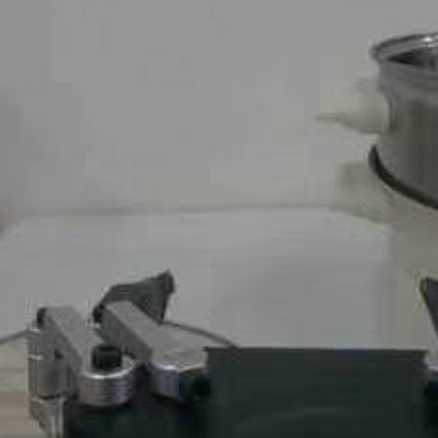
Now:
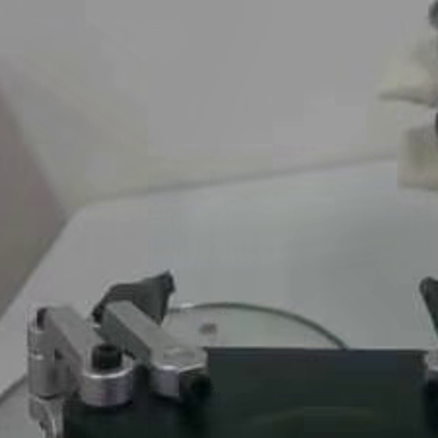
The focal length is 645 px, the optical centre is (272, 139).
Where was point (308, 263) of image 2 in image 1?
[237, 291]
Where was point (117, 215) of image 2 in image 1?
[53, 230]
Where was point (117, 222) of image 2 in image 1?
[52, 237]
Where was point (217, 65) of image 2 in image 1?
[172, 93]
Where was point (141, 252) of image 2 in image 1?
[71, 266]
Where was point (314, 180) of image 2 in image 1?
[253, 216]
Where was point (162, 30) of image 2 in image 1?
[124, 53]
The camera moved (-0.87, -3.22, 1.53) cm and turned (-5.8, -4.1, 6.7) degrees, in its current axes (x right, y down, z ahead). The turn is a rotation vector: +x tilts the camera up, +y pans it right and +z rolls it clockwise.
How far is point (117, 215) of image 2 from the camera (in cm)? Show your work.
Same point in image 1: (53, 230)
Lens distortion: small
Corrected for the turn = (53, 230) rotated by (5.8, 4.1, -6.7) degrees = (113, 184)
Disparity in y = 184 - 215 = -31 px
Pixels from centre = 184 - 139 = 45 px
Depth = (focal length * move down - pixels from centre * move ahead) / disparity = (645 * (-3.22) - 45 * 1.53) / (-31) = (-2076.9 - 68.85) / (-31) = -2145.75 / (-31) = 69.2 cm
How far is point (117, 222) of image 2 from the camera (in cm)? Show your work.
Same point in image 1: (52, 237)
Lens distortion: small
Corrected for the turn = (52, 237) rotated by (5.8, 4.1, -6.7) degrees = (113, 191)
Disparity in y = 191 - 222 = -31 px
Pixels from centre = 191 - 139 = 52 px
Depth = (focal length * move down - pixels from centre * move ahead) / disparity = (645 * (-3.22) - 52 * 1.53) / (-31) = (-2076.9 - 79.56) / (-31) = -2156.46 / (-31) = 69.6 cm
